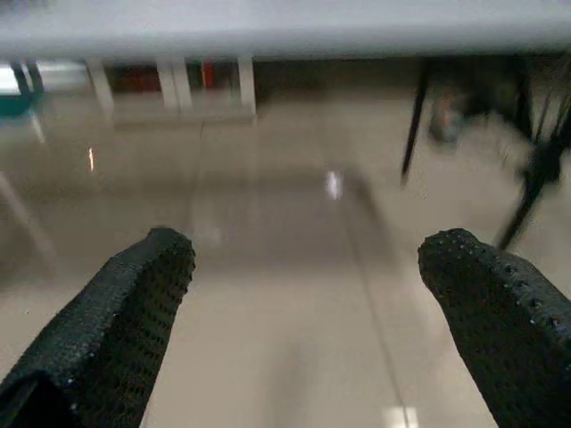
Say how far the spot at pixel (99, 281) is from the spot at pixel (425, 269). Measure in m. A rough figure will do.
0.08
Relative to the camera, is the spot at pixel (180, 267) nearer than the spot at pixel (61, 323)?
no
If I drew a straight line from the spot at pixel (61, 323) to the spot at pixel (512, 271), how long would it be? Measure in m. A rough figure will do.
0.09
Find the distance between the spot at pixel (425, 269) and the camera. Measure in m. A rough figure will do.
0.10
